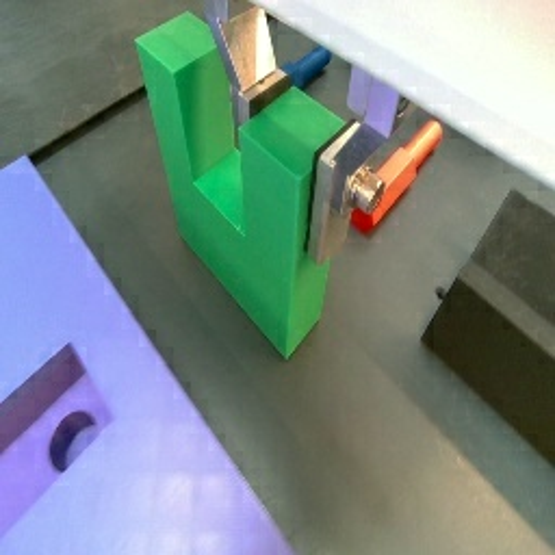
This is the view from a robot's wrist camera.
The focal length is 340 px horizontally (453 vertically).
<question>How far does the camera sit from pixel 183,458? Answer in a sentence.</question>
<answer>Its depth is about 117 mm.</answer>
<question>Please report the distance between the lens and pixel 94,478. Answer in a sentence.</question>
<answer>Pixel 94,478 sits about 114 mm away.</answer>
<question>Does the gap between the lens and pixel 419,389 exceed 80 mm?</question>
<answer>Yes.</answer>
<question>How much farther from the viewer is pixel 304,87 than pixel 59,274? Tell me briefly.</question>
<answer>161 mm farther.</answer>
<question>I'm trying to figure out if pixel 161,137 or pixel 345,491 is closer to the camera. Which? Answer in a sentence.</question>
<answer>It's pixel 345,491.</answer>
